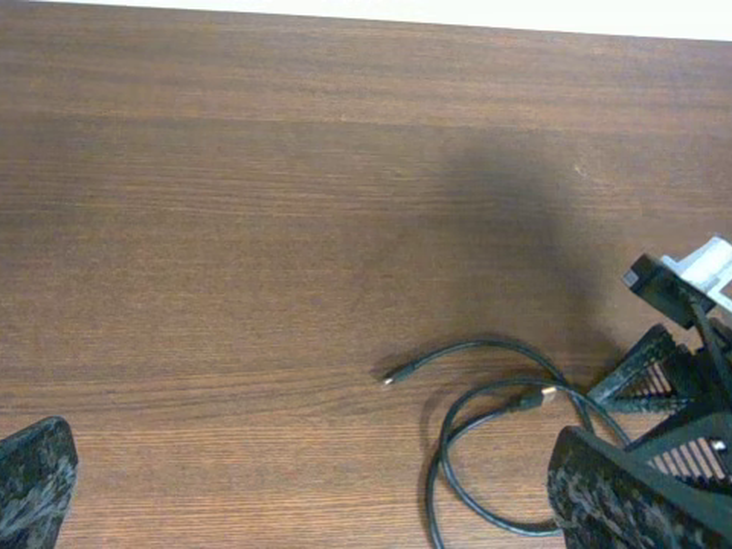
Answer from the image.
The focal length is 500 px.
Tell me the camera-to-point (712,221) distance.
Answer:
approximately 51.1 centimetres
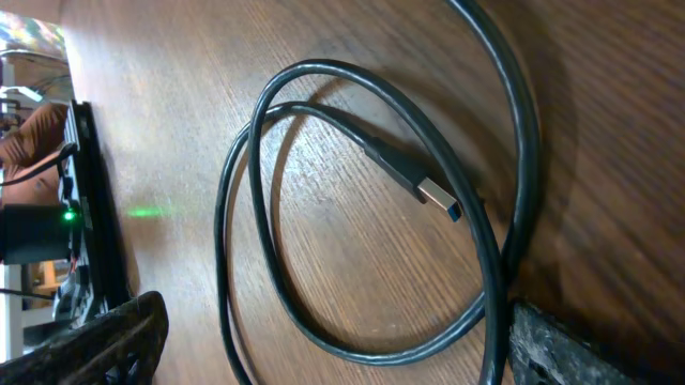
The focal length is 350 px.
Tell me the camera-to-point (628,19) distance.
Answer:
approximately 8.3 centimetres
